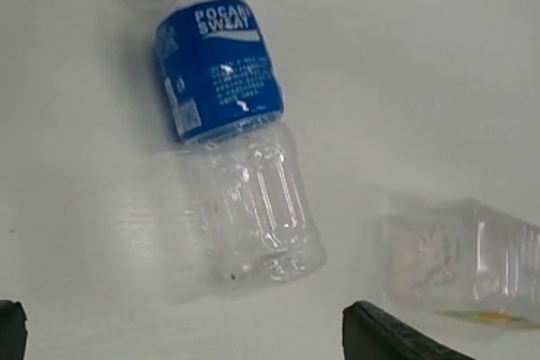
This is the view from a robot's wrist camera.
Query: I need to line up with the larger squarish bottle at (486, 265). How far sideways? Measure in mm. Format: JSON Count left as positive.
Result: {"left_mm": -204}
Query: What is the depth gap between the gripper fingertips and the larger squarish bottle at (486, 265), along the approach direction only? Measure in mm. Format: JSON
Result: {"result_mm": 157}
